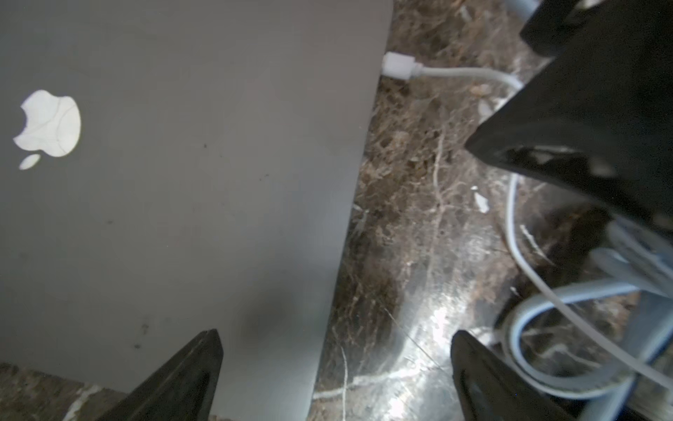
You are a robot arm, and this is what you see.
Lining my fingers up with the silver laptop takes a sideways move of 2.9 inches to the left.
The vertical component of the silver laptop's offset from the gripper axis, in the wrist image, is 2.9 inches up.
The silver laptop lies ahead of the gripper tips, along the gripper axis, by 2.4 inches.
